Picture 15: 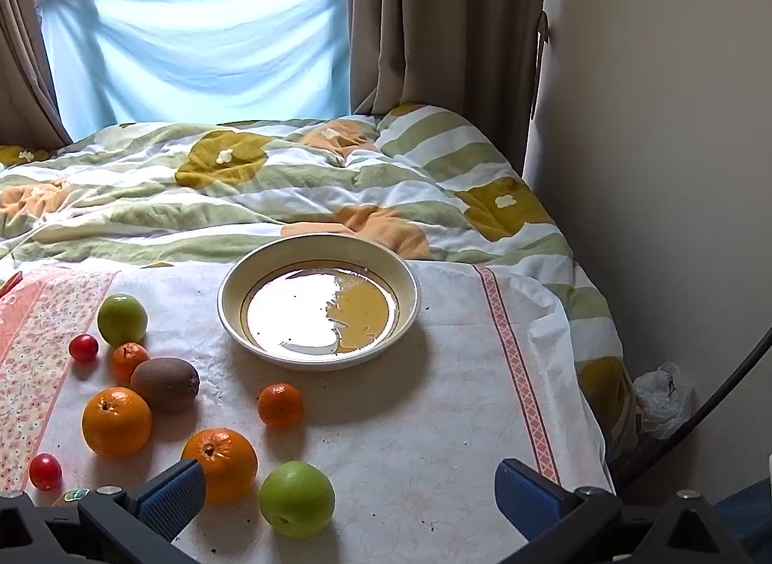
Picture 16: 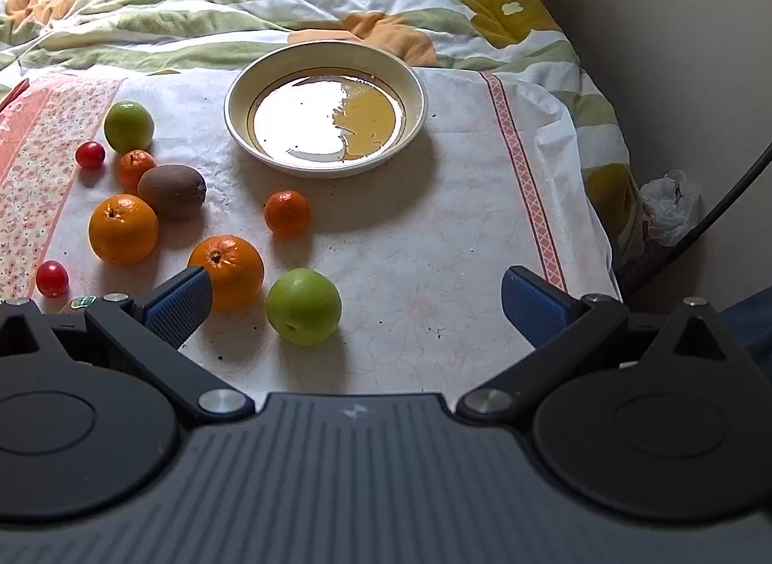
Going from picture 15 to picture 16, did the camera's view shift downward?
yes

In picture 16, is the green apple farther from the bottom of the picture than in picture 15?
yes

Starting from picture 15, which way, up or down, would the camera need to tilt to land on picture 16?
down

